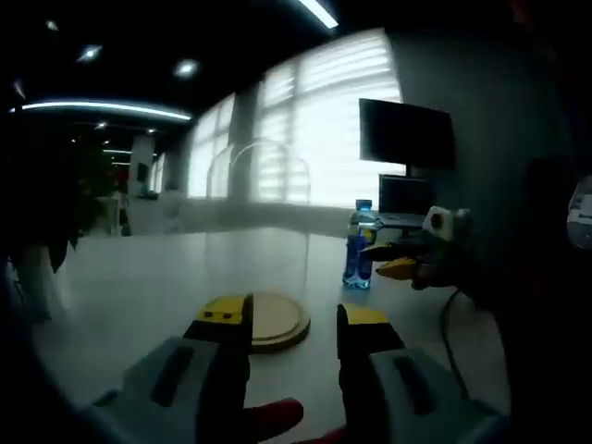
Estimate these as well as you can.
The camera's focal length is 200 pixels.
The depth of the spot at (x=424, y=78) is 1058 millimetres.
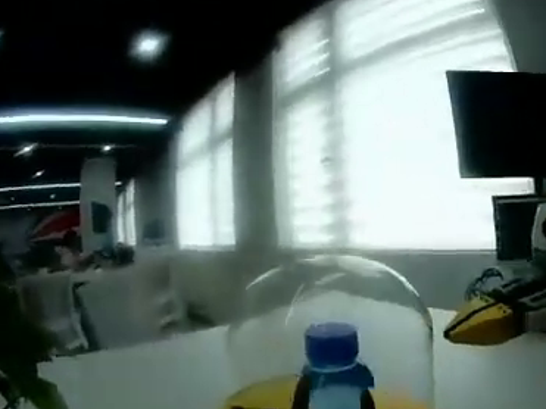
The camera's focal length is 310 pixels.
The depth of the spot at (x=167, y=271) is 2186 millimetres.
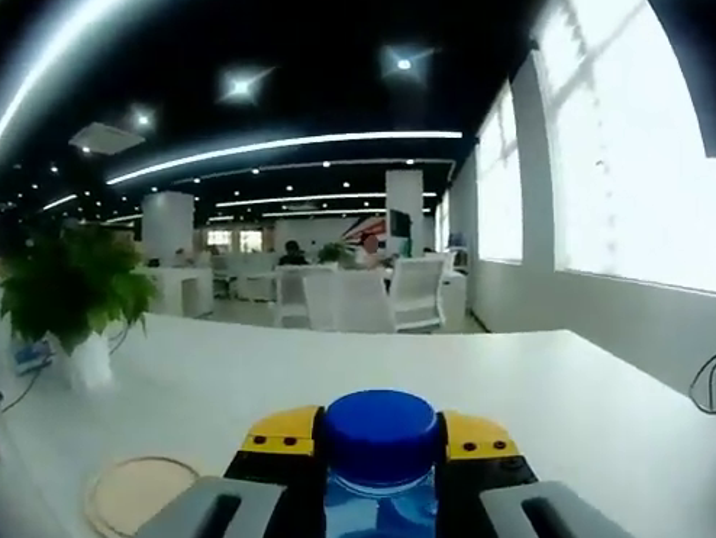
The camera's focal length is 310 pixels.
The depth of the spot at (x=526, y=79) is 2016 millimetres.
